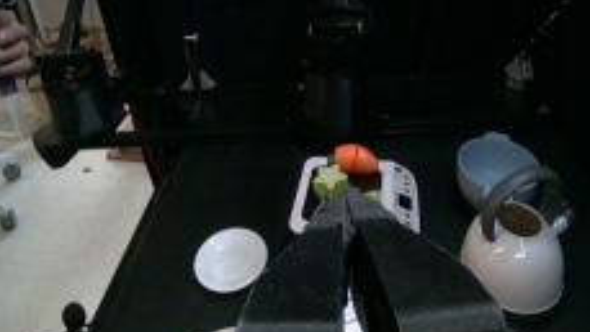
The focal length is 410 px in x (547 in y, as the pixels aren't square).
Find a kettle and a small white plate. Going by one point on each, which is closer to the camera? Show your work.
Kettle: at (513, 248), depth: about 46.8 cm
Small white plate: at (230, 258), depth: about 55.7 cm
Comparison: 46.8 < 55.7
Answer: kettle
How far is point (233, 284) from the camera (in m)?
0.521
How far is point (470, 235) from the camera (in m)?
0.507
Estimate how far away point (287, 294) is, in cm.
8.3
